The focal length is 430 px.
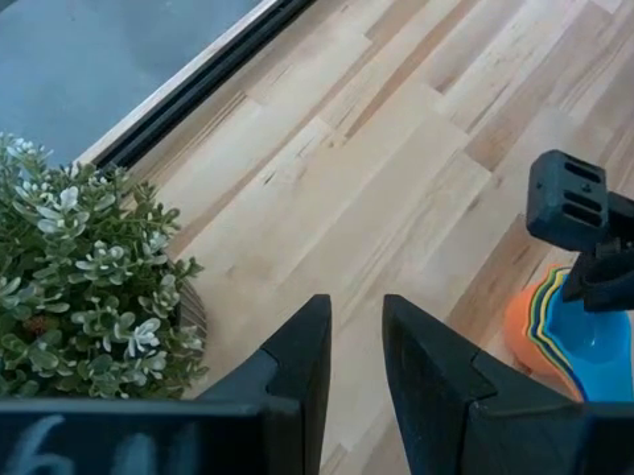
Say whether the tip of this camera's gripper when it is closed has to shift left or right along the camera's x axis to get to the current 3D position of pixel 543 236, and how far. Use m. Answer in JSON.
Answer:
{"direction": "right", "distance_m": 0.110}

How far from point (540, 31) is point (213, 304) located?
48.6 centimetres

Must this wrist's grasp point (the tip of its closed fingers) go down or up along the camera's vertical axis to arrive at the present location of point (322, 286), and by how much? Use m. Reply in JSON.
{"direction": "down", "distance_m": 0.025}

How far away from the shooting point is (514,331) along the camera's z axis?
35.6cm

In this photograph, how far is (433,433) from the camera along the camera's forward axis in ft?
0.235

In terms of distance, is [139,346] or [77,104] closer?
[139,346]

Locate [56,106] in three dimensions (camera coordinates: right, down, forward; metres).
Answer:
(-0.848, -0.427, 1.393)

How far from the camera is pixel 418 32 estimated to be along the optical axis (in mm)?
488

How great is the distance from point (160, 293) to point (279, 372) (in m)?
0.158

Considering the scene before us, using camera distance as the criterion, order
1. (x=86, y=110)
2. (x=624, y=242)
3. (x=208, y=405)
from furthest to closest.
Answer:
(x=86, y=110) → (x=624, y=242) → (x=208, y=405)

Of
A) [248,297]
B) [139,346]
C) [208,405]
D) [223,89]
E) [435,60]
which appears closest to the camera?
[208,405]

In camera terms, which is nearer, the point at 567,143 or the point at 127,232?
the point at 127,232

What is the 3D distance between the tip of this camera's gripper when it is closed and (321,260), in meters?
0.288

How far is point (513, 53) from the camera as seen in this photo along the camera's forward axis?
19.24 inches

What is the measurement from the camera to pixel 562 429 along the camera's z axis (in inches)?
1.57

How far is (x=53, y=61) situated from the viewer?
4.737 ft

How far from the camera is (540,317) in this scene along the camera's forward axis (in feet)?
1.079

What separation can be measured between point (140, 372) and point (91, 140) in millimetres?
1377

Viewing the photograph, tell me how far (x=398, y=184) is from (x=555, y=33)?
0.944ft

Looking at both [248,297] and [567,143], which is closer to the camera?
[248,297]

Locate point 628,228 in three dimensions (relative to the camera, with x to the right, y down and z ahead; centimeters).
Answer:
(17.1, -0.5, 23.0)

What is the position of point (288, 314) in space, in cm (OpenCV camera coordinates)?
(-2.5, 6.9, 38.0)

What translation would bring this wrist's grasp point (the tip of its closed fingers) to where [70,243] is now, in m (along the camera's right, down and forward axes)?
(-0.112, -0.018, 0.065)

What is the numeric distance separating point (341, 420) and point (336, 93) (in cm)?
32.2

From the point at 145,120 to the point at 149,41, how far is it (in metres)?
1.276

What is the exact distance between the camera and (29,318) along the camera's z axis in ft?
0.563

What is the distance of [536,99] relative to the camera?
0.470 m
